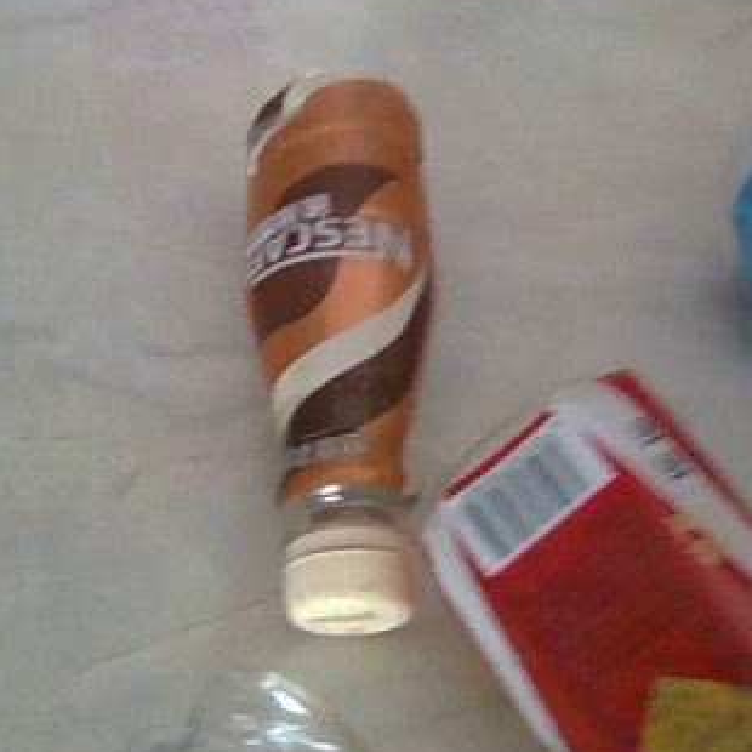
the orange-labelled bottle width: 4.4 centimeters
length of the orange-labelled bottle: 16.1 centimeters
camera-to-orange-labelled bottle distance: 25.8 centimeters
